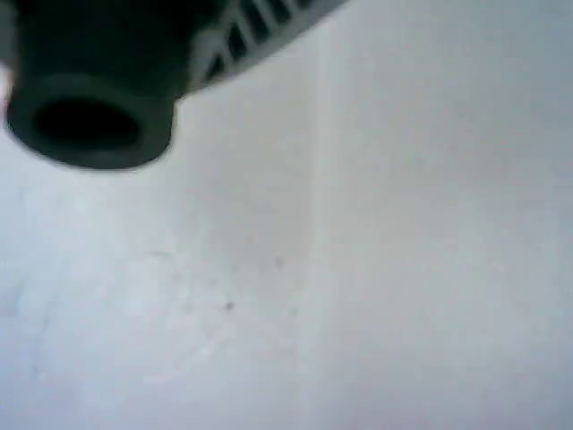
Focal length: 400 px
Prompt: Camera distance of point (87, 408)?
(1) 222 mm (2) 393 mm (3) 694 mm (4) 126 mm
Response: (1) 222 mm

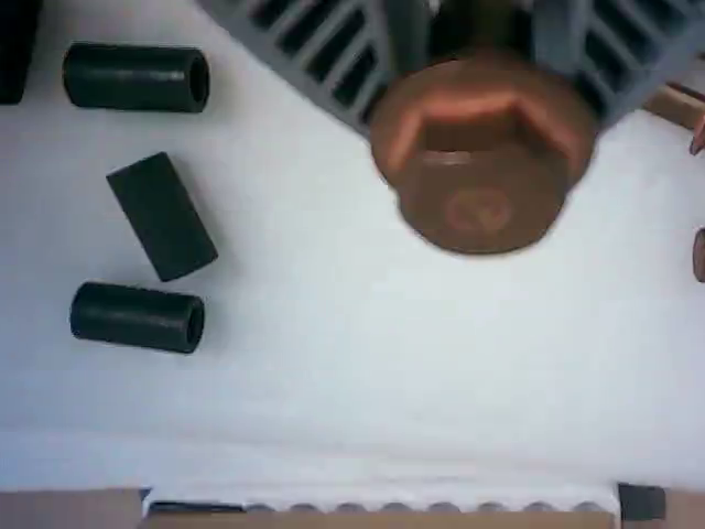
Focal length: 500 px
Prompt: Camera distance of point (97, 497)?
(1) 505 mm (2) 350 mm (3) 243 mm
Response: (3) 243 mm

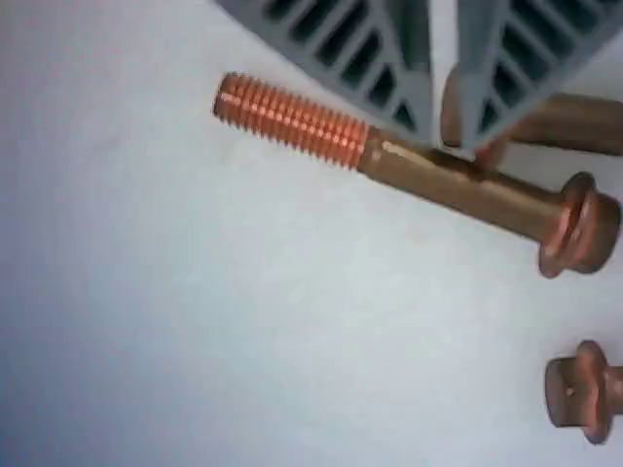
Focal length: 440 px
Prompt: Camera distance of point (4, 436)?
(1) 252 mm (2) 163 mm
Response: (2) 163 mm

